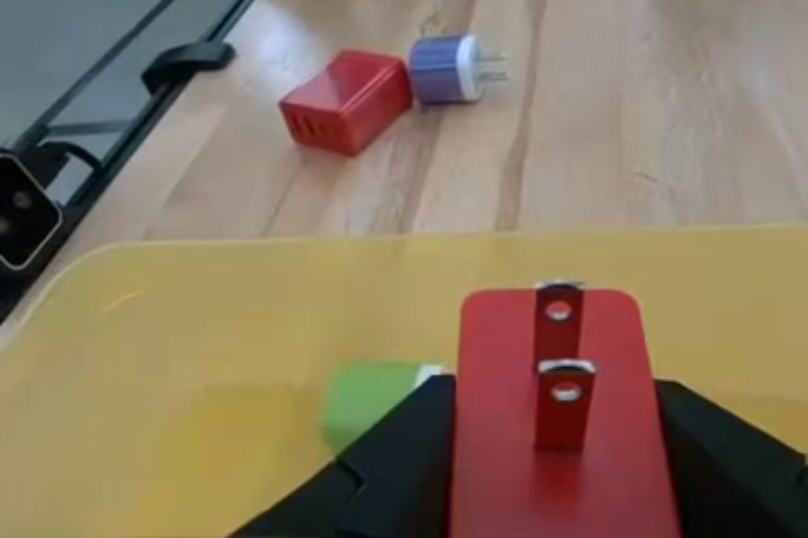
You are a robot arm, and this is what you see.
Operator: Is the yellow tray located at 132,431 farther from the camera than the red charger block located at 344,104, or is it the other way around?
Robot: red charger block
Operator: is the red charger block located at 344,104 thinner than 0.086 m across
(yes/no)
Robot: yes
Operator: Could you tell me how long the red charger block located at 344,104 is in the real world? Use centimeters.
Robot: 6.9
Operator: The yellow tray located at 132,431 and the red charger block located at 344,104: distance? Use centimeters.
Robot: 18.1
